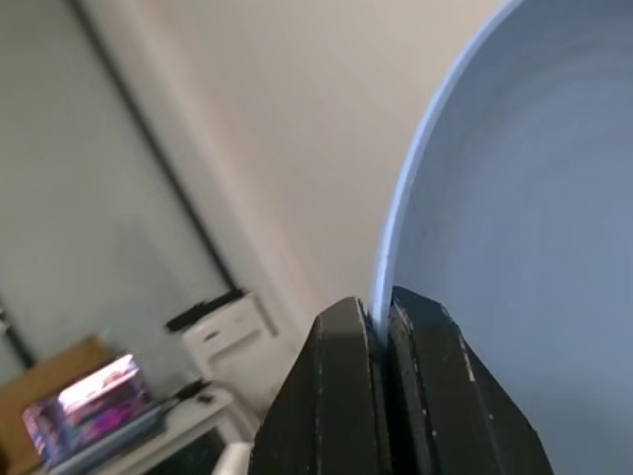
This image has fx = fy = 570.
how far away is the spot at (493, 95) from the camera in this shot
[metres] Round it. 0.12 m
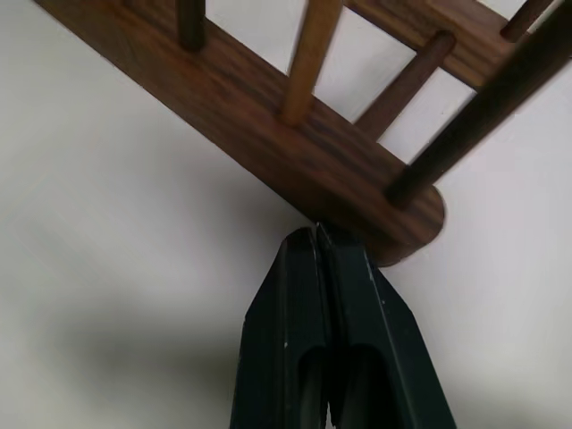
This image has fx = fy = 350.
how far away is the spot at (147, 225) from the camera in this shot
[metres] Round it. 0.10 m
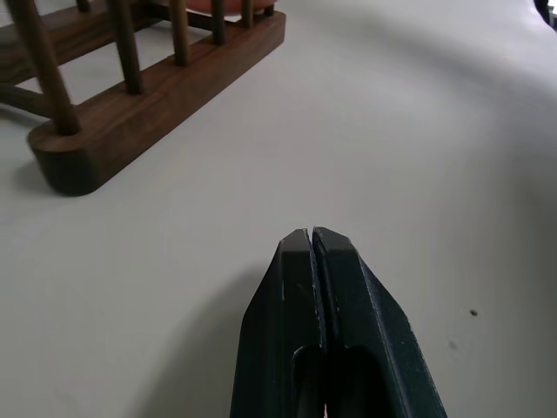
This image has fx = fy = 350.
how far away is the spot at (315, 235) from the camera in this shot
[metres] Round it. 0.09 m
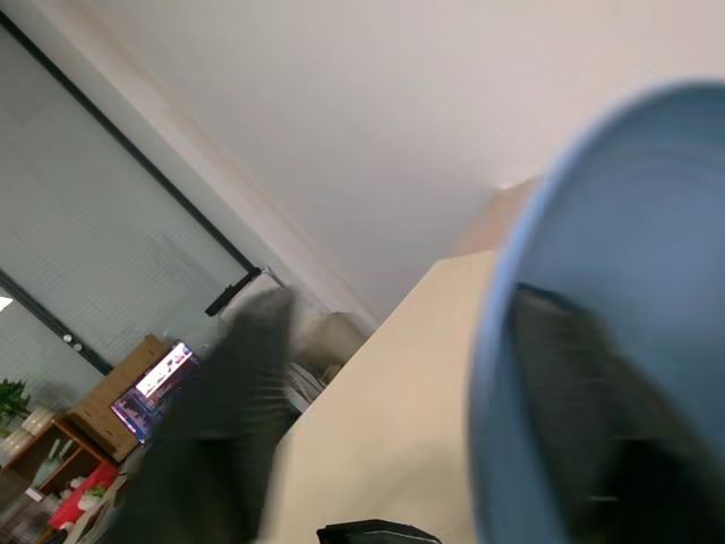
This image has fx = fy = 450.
how far away is the spot at (348, 77) from the camera in this shot
[metres] Round it. 0.86 m
